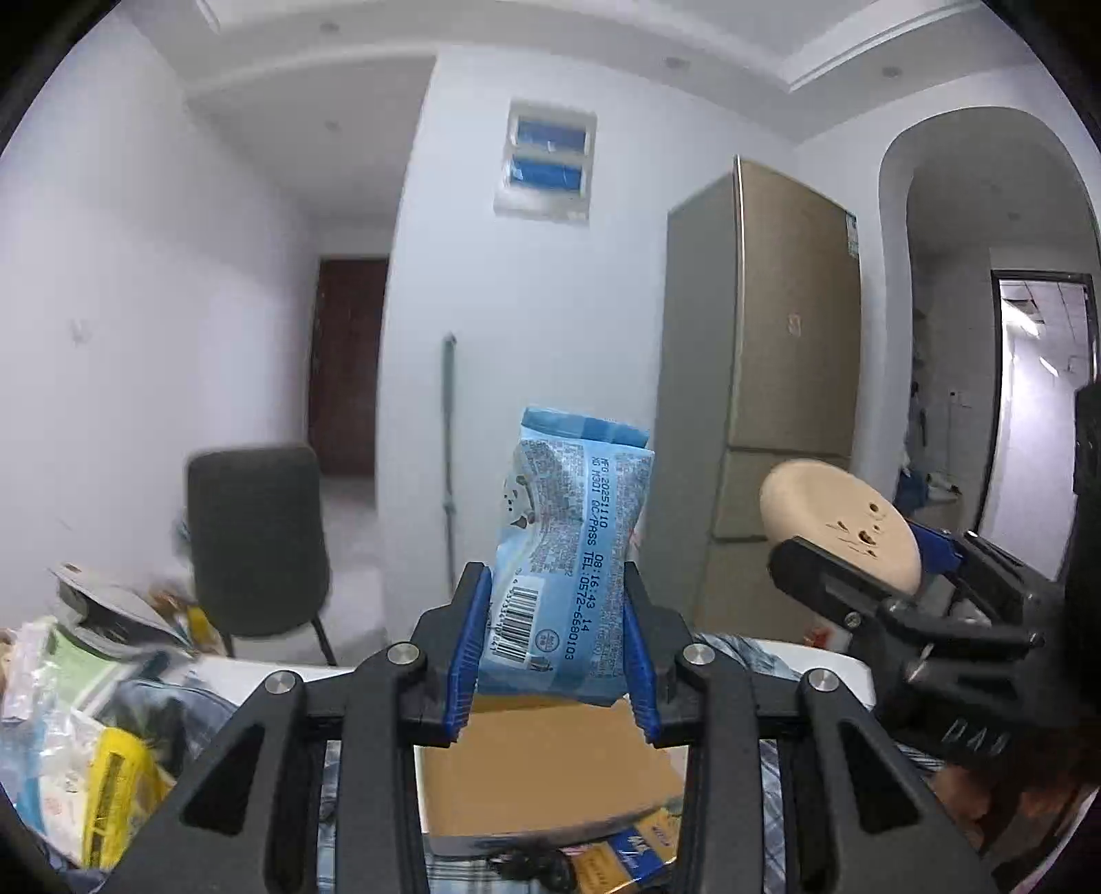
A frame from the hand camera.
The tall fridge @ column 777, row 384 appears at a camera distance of 100.2 cm.
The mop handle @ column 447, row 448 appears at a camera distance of 134.7 cm.
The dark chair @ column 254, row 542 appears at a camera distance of 82.1 cm.
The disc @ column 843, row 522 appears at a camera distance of 13.8 cm.
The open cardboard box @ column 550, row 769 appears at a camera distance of 32.3 cm.
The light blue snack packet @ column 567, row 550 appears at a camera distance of 11.0 cm.
